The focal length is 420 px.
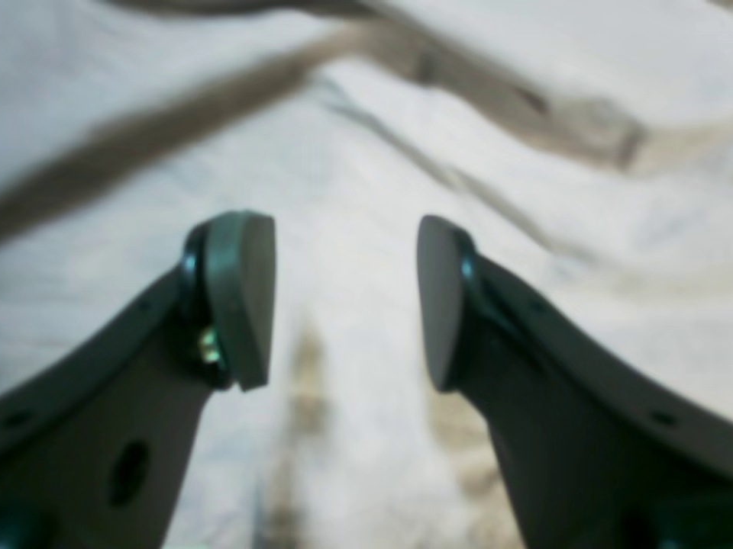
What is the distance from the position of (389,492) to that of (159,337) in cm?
14.0

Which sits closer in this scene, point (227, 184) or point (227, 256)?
point (227, 256)

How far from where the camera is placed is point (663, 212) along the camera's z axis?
0.17m

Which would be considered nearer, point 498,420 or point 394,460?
point 498,420

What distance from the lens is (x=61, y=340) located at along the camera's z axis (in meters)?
0.16

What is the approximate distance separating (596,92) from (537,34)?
0.101 feet

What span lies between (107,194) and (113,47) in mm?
52

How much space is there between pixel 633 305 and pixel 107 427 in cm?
18.4

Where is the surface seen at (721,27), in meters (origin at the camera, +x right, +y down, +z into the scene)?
(0.130, -0.091, 0.158)

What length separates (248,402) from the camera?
167 millimetres

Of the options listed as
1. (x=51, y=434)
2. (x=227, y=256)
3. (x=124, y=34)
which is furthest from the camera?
(x=124, y=34)

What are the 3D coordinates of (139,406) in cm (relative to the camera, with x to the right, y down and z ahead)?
(-3.8, 2.2, 6.7)

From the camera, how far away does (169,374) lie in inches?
3.02

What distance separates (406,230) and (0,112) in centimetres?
15.4

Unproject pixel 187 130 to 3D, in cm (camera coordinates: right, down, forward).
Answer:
(-6.5, -5.2, 14.9)

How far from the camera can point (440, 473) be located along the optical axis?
17.7 centimetres

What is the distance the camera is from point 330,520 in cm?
17.9

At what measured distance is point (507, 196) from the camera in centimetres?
16.3

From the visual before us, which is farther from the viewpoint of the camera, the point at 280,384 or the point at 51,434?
the point at 280,384

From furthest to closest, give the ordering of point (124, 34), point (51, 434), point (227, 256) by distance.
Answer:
point (124, 34), point (227, 256), point (51, 434)

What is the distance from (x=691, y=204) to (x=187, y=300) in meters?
0.19

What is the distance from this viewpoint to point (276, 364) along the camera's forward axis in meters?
0.16

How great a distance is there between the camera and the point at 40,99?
14.3cm
